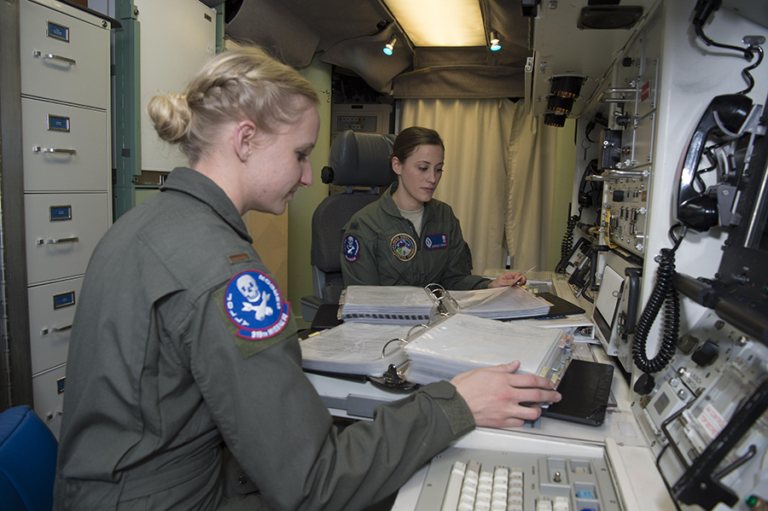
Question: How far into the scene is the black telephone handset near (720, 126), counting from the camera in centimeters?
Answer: Around 90.7 centimeters.

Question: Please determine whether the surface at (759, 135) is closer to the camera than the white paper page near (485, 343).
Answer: Yes.

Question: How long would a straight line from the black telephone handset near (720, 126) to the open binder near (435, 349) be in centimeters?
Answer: About 54.2 centimeters apart.

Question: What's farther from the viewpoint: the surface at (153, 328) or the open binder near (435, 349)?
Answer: That's the open binder near (435, 349).

